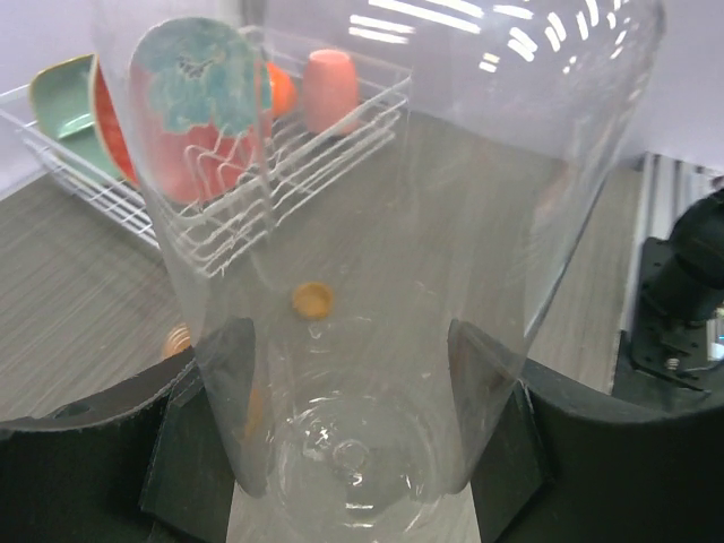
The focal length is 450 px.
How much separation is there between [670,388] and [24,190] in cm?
75.3

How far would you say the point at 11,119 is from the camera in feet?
1.527

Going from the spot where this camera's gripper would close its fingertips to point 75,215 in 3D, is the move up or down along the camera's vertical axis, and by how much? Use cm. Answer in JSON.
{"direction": "up", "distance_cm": 8.8}

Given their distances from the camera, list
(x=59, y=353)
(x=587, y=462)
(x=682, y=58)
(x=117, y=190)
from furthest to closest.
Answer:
(x=682, y=58), (x=117, y=190), (x=59, y=353), (x=587, y=462)

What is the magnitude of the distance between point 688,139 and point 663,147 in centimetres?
3.1

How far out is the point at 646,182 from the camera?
2.070 feet

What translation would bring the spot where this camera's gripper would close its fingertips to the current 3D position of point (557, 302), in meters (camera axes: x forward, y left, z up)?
(0.328, -0.212, -0.013)

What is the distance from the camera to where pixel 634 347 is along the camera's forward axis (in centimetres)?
43.4

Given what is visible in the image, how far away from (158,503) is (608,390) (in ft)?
1.414

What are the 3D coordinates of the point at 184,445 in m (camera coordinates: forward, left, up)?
(0.086, 0.035, -0.033)

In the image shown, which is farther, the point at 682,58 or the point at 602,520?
the point at 682,58

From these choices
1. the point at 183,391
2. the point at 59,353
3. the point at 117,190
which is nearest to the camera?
the point at 183,391

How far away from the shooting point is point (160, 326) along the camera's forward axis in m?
0.428

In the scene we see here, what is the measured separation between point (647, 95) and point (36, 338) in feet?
2.627

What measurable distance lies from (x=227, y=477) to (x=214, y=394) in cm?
2.7

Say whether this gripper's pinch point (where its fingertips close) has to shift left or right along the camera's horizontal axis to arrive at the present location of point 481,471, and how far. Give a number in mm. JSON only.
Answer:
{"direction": "right", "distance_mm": 33}

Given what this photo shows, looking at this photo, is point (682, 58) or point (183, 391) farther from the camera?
point (682, 58)

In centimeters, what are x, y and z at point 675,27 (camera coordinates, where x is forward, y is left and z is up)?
(55.4, -39.4, 31.0)

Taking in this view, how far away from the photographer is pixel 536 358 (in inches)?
16.89

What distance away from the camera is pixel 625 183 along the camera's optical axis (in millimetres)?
631

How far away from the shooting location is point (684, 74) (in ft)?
1.911

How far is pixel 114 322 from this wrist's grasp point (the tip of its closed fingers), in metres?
0.368

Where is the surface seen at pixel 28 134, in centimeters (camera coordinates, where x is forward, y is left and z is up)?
(46.5, 35.4, 14.8)

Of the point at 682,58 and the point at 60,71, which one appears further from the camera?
the point at 682,58

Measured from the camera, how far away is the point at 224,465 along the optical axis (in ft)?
0.365

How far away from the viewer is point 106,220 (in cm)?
52.0

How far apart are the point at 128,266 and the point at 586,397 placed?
0.493 metres
